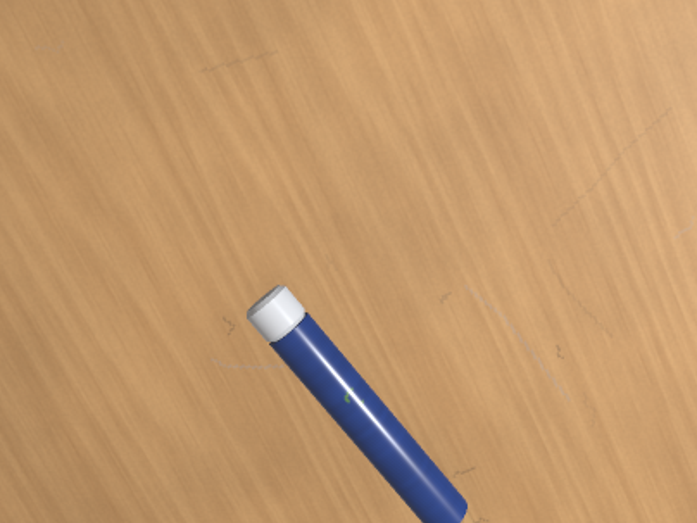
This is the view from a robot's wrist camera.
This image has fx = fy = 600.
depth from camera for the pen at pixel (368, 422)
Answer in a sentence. Seen from the camera, the pen at pixel (368, 422) lies at a depth of 5.0 inches.
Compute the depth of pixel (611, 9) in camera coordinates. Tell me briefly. Judging by eye, pixel (611, 9) is 4.7 inches from the camera.
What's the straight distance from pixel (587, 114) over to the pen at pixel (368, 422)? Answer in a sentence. The estimated distance from the pen at pixel (368, 422) to pixel (587, 114) is 3.2 inches.
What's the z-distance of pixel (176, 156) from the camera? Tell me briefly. From the lens, pixel (176, 156) is about 5.1 inches away.
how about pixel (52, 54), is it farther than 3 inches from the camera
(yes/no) yes
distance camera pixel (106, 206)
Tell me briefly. Judging by eye, pixel (106, 206) is 5.2 inches from the camera.
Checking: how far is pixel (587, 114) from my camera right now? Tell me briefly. Measured from the camera, pixel (587, 114) is 4.9 inches away.
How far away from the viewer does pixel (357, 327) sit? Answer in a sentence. The estimated depth of pixel (357, 327) from the camera is 5.3 inches.
